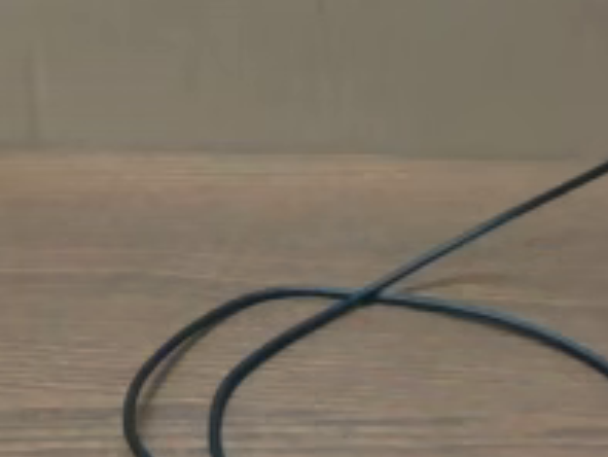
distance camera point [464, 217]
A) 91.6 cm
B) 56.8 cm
B)

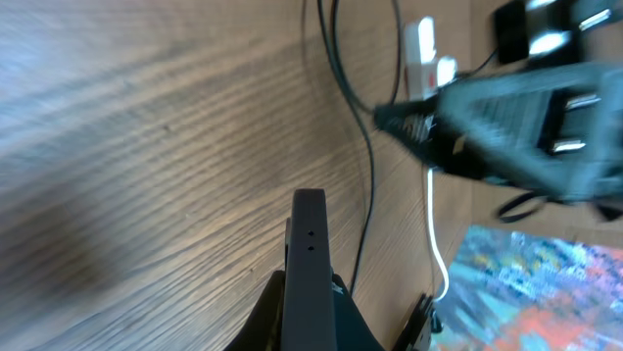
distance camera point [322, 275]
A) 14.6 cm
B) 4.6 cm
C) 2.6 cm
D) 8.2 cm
D)

